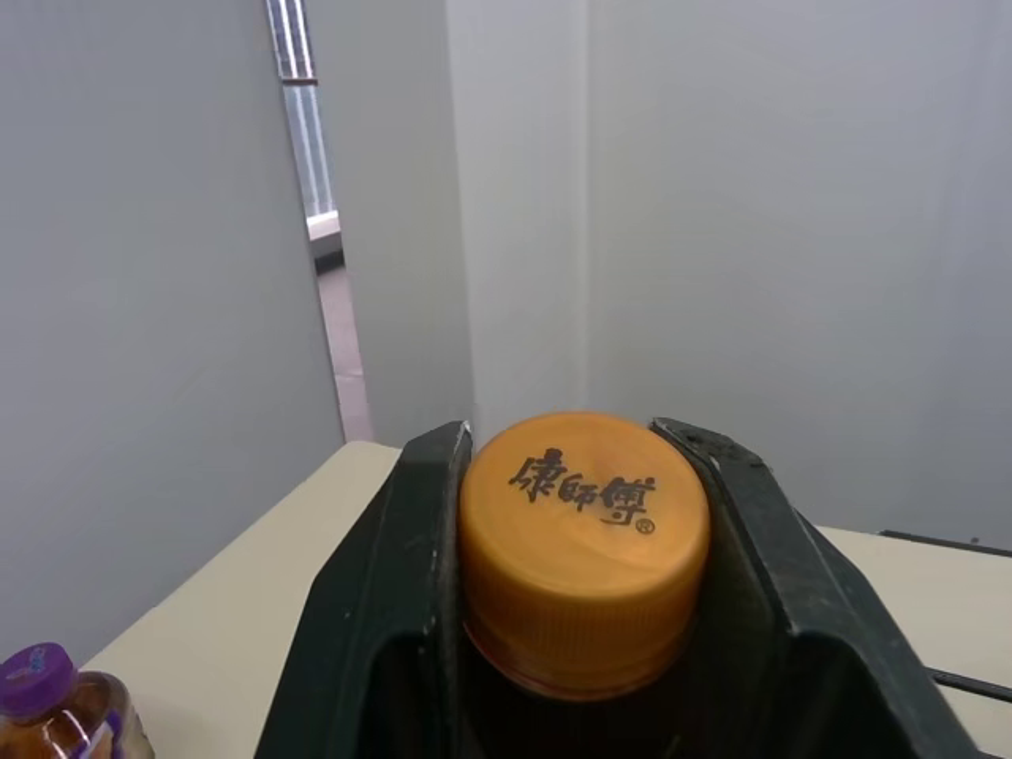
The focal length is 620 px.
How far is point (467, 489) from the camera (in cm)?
7.4
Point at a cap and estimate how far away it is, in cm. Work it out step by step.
Pixel: (585, 514)
Edge pixels: (584, 413), (584, 699)
Size in pixels = 699 - 413 = 286 px
Actual size ≈ 3.4 cm
Depth = focal length * actual size / size in pixels = 620 * 3.4 / 286 = 7.4 cm
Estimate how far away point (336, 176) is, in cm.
75.0
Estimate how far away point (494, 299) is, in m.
0.777
